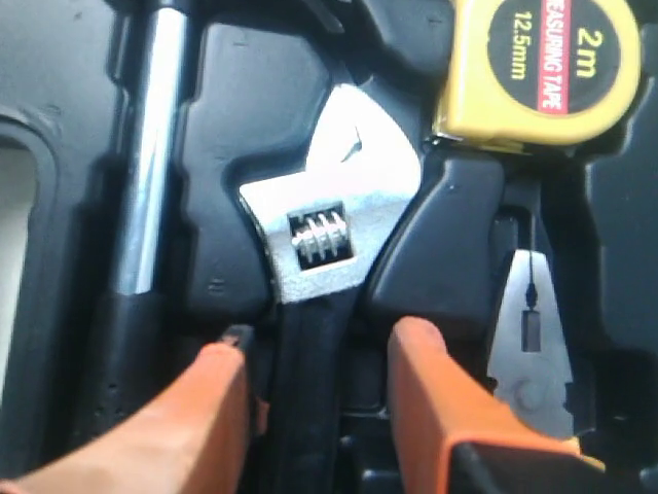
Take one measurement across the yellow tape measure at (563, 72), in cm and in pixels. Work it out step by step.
Actual span ≈ 5.6 cm
Edges: (449, 72), (638, 72)
Span in pixels = 638 - 449 = 189 px
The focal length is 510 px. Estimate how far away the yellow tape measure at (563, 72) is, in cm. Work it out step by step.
Depth = focal length × actual span / span in pixels = 510 × 5.6 / 189 = 15.1 cm
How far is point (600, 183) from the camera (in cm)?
14.7
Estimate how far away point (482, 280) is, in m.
0.142
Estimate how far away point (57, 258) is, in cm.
12.5
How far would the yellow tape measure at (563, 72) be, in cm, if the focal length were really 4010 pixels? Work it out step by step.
Depth = focal length × actual span / span in pixels = 4010 × 5.6 / 189 = 118.8 cm
